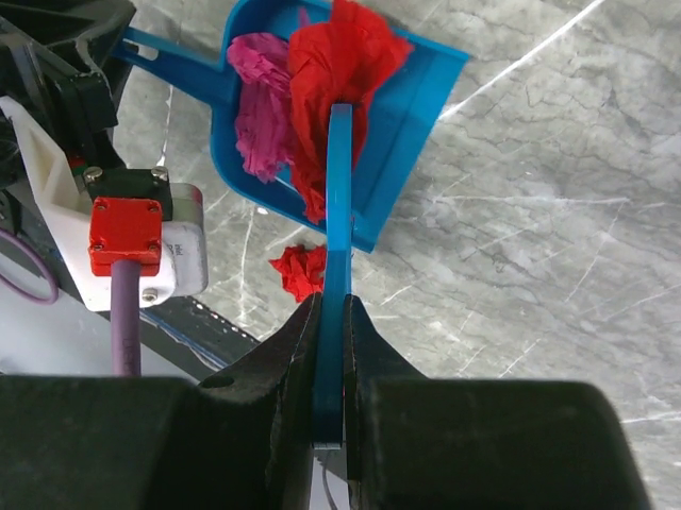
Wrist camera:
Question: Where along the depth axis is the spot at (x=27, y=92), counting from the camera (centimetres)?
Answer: 13.9

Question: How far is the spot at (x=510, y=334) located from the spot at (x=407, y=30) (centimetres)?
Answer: 18.8

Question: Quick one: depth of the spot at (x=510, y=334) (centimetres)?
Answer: 26.7

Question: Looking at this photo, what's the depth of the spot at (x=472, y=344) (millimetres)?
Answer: 283

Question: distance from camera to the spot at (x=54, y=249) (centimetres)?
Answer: 42.4

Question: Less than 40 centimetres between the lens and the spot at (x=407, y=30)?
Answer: yes

